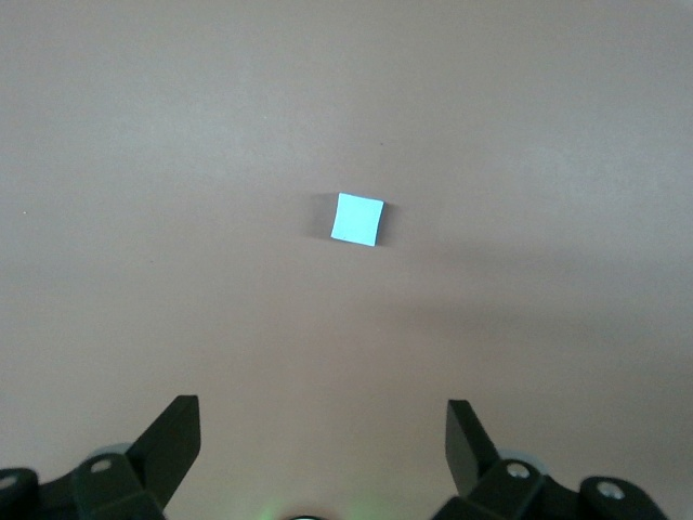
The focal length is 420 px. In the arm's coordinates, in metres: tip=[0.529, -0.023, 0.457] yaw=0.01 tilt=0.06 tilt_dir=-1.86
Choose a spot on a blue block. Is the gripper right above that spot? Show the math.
Blue block: pixel (358, 218)
Going straight down, the gripper lands at: (348, 262)
Gap right in the image: about 0.017 m
Gap up in the image: about 0.066 m
Image right, in the arm's axes = (cos(yaw), sin(yaw)) = (cos(0.01), sin(0.01)) = (1.000, 0.010)
Image up, in the arm's axes = (-sin(yaw), cos(yaw)) = (-0.010, 1.000)
Move = gap right * image right + gap up * image up = 0.017 * (1.000, 0.010) + 0.066 * (-0.010, 1.000) = (0.016, 0.066) m
Goal = tip + move = (0.529, -0.023) + (0.016, 0.066) = (0.545, 0.043) m
Distance to move = sqrt(0.016^2 + 0.066^2) = 0.068 m
Lined up (within 0.02 m)? 0.068 >= 0.02, so no
